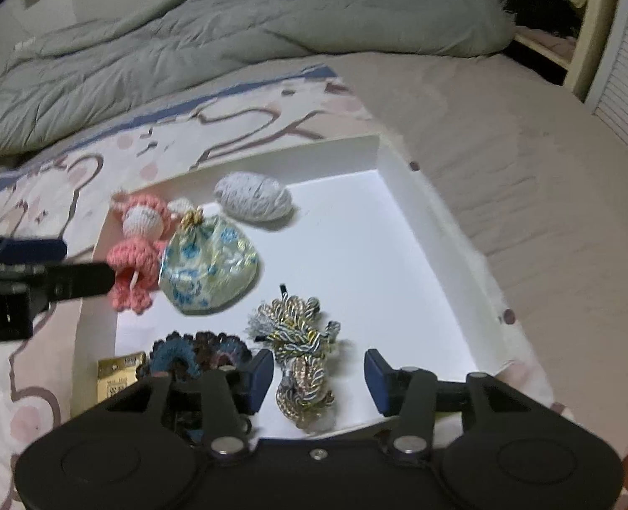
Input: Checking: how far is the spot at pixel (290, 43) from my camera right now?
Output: Roughly 24.6 inches from the viewpoint.
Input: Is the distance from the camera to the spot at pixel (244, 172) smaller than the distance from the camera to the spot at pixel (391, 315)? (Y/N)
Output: N
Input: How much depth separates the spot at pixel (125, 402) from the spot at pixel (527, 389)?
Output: It's 4.4 inches deeper.
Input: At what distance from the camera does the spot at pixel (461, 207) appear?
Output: About 13.7 inches.
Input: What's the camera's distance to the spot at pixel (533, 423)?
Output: Approximately 2.0 inches.
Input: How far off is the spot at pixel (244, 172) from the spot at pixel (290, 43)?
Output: Best guess: 20.3 inches.
